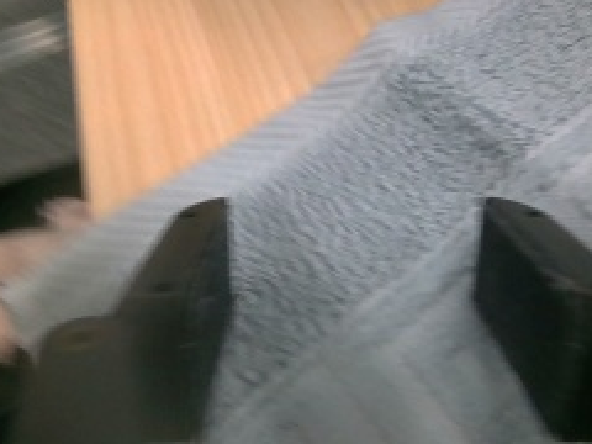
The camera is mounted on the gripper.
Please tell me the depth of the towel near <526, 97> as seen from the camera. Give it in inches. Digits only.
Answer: 5.7
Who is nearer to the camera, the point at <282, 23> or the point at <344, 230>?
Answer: point at <344, 230>
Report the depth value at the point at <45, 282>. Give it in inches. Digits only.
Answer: 4.8
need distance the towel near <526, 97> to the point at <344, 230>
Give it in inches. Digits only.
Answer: 2.7
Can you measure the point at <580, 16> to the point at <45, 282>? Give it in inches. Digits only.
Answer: 6.2
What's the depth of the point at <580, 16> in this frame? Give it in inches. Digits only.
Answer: 5.8
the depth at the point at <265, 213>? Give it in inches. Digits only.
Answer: 4.9
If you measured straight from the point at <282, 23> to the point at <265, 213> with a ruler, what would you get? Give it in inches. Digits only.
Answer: 2.6
